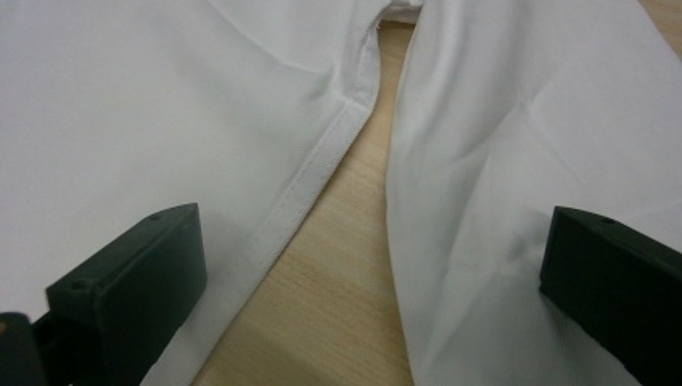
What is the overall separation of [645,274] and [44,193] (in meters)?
0.15

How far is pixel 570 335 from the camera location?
9.0 cm

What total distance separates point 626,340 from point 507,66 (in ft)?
0.34

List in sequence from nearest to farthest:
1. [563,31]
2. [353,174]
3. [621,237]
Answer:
1. [621,237]
2. [353,174]
3. [563,31]

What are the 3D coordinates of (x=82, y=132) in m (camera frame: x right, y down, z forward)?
(-0.088, -0.021, 0.119)

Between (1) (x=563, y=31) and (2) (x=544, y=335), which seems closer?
(2) (x=544, y=335)

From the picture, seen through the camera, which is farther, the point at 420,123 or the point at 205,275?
the point at 420,123

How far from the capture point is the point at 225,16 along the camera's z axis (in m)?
0.15

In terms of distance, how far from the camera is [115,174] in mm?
111

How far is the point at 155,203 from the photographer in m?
0.11

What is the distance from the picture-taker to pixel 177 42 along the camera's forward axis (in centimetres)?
13.8

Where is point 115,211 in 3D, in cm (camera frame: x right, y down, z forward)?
(-6.8, 0.6, 10.6)

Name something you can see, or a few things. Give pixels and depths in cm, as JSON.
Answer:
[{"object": "white cotton shirt", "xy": [161, 105], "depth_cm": 12.4}]

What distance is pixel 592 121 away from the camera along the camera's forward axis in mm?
121

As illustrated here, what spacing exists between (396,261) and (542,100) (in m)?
0.08

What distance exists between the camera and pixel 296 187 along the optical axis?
10.9 centimetres

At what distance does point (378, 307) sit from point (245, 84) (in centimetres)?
9.1

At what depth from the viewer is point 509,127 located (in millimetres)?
120
